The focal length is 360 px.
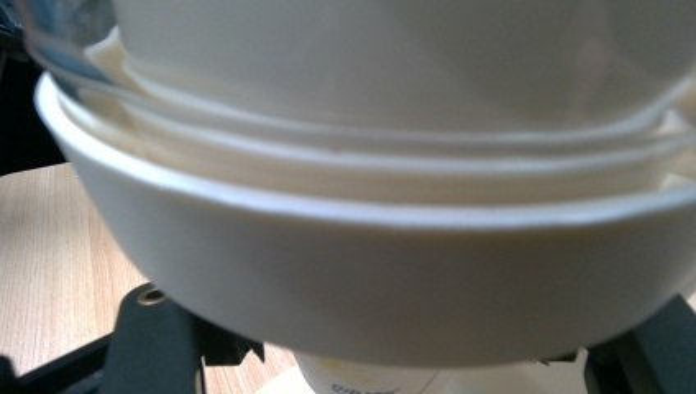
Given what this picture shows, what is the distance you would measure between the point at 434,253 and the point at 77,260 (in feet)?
1.012

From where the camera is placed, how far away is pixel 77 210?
1.031 feet

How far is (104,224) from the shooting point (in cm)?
30.2

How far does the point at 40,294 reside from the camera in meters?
0.240

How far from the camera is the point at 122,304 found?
2.73 inches

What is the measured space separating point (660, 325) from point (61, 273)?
0.328 meters

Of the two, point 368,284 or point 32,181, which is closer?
point 368,284

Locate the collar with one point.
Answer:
[361,271]

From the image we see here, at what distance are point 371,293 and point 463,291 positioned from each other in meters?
0.014

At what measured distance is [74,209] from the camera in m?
0.315

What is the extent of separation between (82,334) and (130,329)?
8.13 inches

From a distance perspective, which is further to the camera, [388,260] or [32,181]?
[32,181]

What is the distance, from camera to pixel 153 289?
0.074 metres

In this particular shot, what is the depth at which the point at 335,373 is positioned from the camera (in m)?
0.086

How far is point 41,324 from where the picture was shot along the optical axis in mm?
223

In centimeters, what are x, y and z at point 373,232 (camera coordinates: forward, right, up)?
(4.9, 0.4, -0.5)

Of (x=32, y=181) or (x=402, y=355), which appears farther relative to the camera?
(x=32, y=181)

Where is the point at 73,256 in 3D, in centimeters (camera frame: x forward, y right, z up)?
(27.0, -20.9, -4.6)
